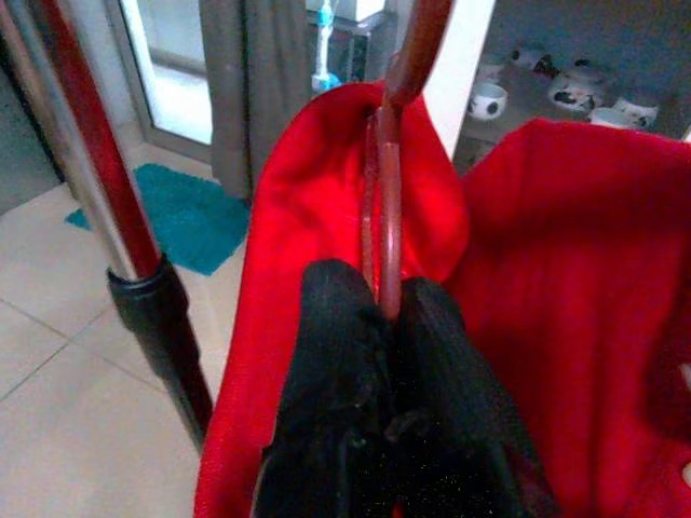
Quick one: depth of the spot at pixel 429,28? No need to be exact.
Approx. 7 centimeters
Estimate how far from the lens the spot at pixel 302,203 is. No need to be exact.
Approx. 13 centimeters
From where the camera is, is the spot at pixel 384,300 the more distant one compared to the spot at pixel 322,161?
No
